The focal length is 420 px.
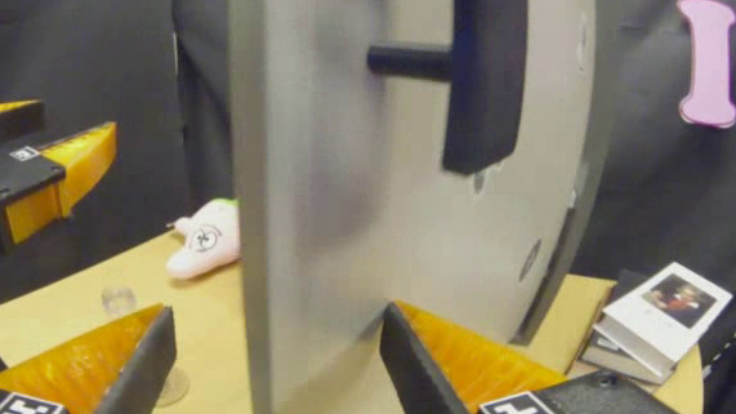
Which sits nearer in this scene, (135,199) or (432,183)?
(432,183)

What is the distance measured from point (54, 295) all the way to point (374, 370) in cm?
61.0

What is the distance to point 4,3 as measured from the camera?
1.806ft

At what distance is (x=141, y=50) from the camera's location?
0.891 meters

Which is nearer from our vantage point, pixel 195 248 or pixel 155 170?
pixel 195 248

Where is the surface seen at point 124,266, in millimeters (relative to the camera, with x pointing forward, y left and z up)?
(616, 409, -130)

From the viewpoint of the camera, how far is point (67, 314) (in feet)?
1.614

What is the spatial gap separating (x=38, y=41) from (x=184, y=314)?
2.603 ft

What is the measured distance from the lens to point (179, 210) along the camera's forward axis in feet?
3.748

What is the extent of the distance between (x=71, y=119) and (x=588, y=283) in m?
1.261

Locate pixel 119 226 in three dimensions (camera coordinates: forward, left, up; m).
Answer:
(0.967, 0.660, -0.078)

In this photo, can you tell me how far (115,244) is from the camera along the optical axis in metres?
0.968

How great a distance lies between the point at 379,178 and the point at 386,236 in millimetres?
23

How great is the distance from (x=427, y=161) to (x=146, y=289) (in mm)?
611

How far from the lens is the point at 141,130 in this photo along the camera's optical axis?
0.959m

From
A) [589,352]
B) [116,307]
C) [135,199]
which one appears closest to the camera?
[116,307]

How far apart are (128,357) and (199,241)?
55.7cm

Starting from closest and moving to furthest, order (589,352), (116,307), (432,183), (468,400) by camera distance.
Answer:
(468,400) < (432,183) < (116,307) < (589,352)

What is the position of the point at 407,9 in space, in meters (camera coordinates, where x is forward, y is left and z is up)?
(0.101, -0.014, 0.060)

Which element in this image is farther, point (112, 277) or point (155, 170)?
point (155, 170)

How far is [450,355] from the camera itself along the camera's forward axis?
4.75 inches

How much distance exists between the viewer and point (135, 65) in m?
0.891

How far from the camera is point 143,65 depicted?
2.984 feet
